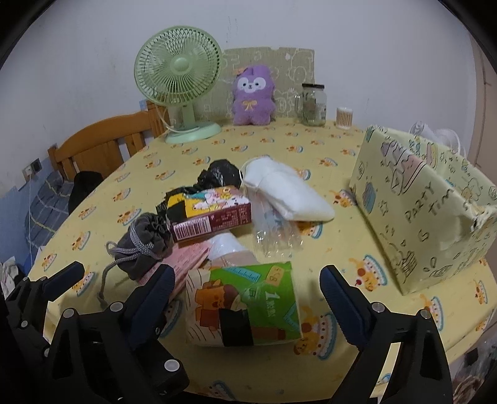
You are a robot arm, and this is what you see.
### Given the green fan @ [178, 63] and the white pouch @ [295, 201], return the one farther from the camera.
The green fan.

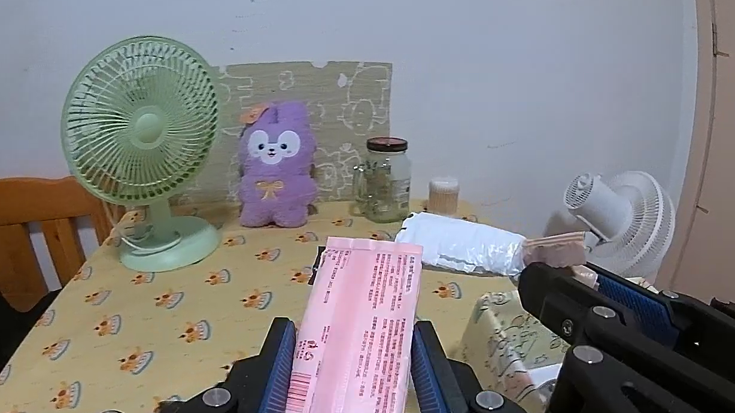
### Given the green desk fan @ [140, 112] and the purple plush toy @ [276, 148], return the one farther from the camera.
The purple plush toy.

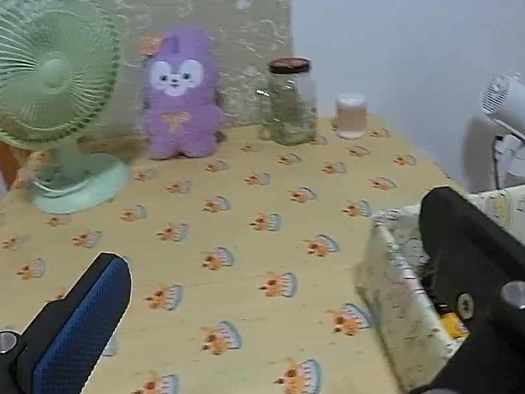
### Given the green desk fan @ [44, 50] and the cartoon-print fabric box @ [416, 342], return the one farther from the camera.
The green desk fan.

